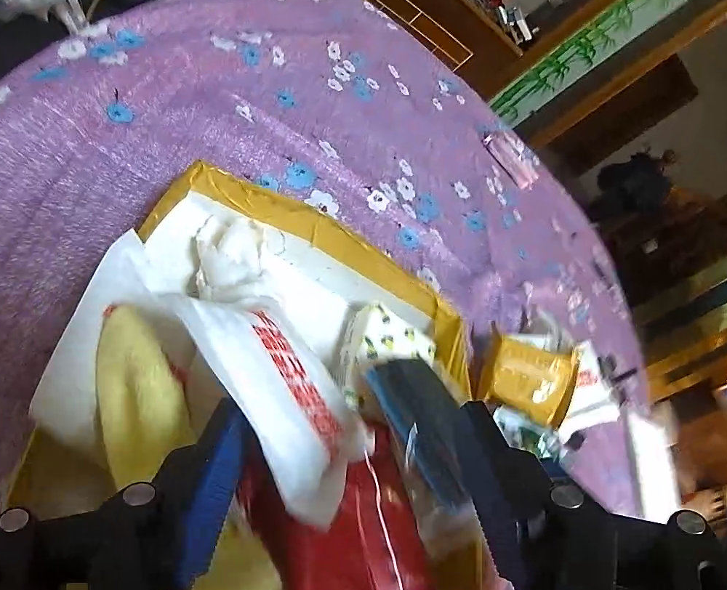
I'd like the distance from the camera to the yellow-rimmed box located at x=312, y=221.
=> 226 mm.
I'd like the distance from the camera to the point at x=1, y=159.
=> 147 mm.
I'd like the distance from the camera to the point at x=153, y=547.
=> 64 mm.
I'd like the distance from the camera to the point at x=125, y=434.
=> 104 mm.
